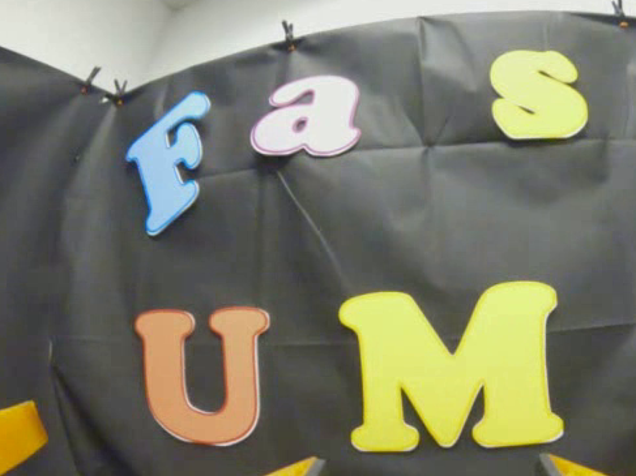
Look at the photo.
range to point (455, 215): 719 millimeters
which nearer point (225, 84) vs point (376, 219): Point (376, 219)
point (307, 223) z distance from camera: 799 millimeters
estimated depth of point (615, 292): 574 millimeters
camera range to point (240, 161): 918 millimeters
